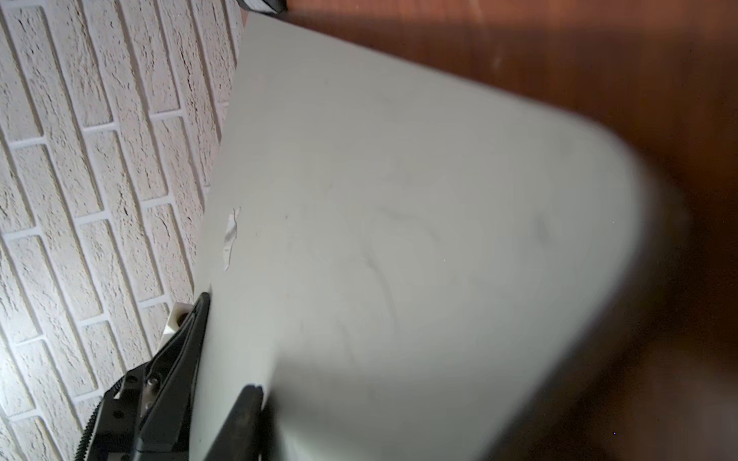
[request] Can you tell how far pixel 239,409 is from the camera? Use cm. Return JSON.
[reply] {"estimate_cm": 8.0}
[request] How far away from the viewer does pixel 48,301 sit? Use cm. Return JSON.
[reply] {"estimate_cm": 44.1}
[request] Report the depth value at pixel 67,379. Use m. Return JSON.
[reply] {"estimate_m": 0.475}
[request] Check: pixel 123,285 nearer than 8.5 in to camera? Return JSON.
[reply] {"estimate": false}
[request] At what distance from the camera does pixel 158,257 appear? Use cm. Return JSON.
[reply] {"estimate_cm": 48.9}
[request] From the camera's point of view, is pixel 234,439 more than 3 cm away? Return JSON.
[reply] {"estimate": true}
